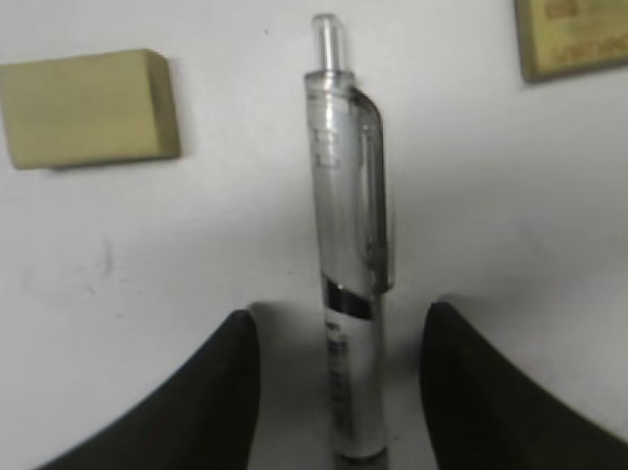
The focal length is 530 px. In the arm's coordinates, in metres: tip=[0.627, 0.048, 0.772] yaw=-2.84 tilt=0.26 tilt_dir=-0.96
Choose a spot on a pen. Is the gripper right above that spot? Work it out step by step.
Pen: at (352, 271)
Spot straight below the gripper: (342, 350)
Gap right in the image ≈ 0.003 m
Gap up in the image ≈ 0.020 m
Image right, in the arm's axes = (cos(yaw), sin(yaw)) = (cos(-2.84), sin(-2.84)) = (-0.955, -0.297)
Image up, in the arm's axes = (-sin(yaw), cos(yaw)) = (0.297, -0.955)
Move = gap right × image right + gap up × image up = 0.003 × (-0.955, -0.297) + 0.020 × (0.297, -0.955) = (0.003, -0.020) m
New position = tip + move = (0.627, 0.048) + (0.003, -0.020) = (0.630, 0.028) m
Distance to move = √(0.003² + (-0.020)²) = 0.02022 m
Lined up (within 0.02 m)? 0.02022 ≥ 0.02, so no
